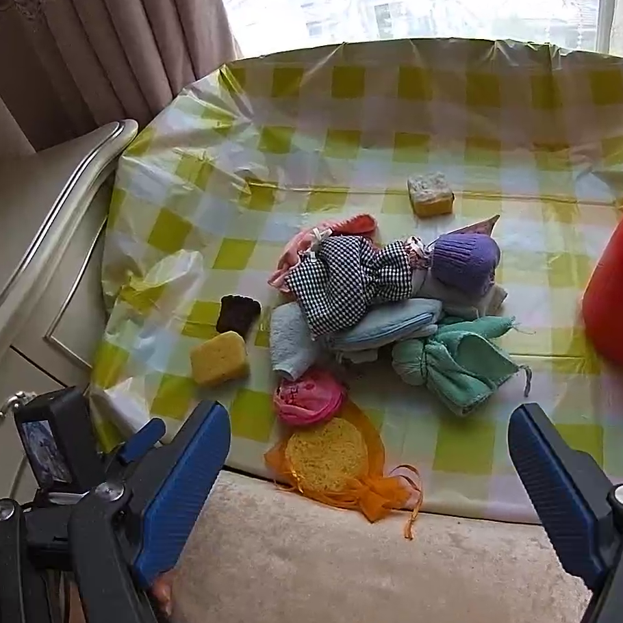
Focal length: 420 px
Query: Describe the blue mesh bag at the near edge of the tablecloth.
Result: The mesh bag there is orange, not blue, and it has a round yellowish item inside.
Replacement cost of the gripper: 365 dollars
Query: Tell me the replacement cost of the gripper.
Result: The replacement cost of the gripper is 365 dollars.
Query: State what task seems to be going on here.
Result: Someone seems to be using a gripper to pick up or sort a pile of small cloth items and sponges.
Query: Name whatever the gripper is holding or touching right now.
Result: Nothing, its jaws are open and empty
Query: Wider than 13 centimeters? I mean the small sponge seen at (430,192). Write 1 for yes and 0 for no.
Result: 0
